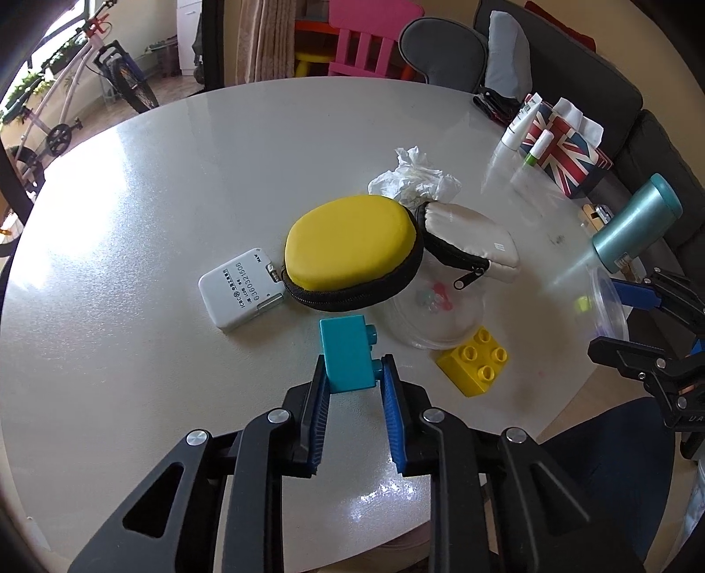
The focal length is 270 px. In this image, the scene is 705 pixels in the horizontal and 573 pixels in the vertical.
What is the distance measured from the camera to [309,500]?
4.38 inches

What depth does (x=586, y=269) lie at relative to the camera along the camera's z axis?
9.41 inches

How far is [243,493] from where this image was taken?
0.05 m

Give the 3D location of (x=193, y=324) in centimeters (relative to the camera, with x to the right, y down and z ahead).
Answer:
(-9.8, 1.5, 14.1)

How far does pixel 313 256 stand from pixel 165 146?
0.25m

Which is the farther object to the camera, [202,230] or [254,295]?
[202,230]

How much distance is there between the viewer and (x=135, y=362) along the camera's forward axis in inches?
4.79

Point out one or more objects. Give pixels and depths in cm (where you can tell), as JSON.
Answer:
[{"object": "teal toy brick", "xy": [348, 353], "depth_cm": 10.9}, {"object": "yellow pouch", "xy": [350, 245], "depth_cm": 13.0}, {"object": "crumpled white tissue", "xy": [412, 176], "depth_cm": 18.6}, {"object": "Union Jack tissue box", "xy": [562, 150], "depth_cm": 28.2}, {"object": "teal bottle", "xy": [637, 223]}, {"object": "yellow toy brick", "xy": [476, 359], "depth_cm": 14.2}]

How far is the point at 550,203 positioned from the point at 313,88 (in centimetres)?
37.2

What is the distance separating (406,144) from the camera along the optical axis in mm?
262

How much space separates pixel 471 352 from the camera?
142 millimetres

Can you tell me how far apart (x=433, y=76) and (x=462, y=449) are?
0.78 metres

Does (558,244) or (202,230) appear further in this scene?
(558,244)

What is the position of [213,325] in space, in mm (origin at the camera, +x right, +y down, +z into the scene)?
(-84, 16, 143)

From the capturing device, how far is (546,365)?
171mm

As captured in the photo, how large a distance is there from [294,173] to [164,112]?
28.0 cm

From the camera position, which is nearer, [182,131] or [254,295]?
[254,295]

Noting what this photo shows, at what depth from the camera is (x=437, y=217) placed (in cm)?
17.3
